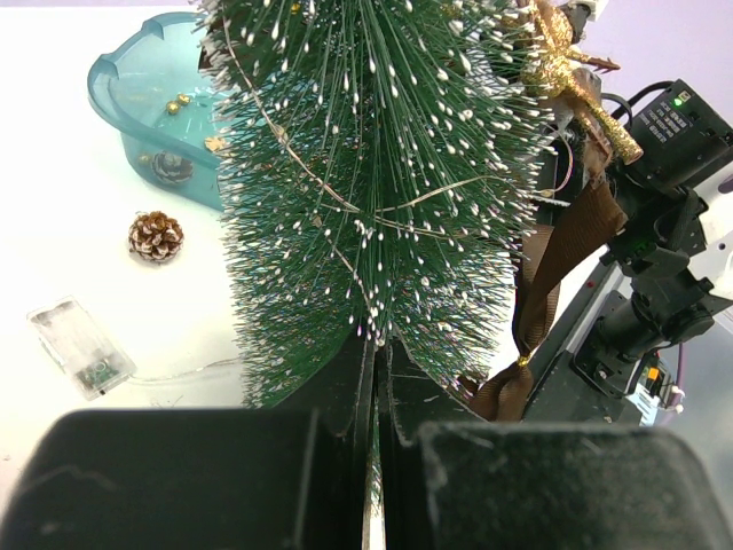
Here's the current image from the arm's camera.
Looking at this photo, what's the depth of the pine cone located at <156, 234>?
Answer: I'd estimate 0.38 m.
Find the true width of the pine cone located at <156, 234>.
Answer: About 0.04 m across.
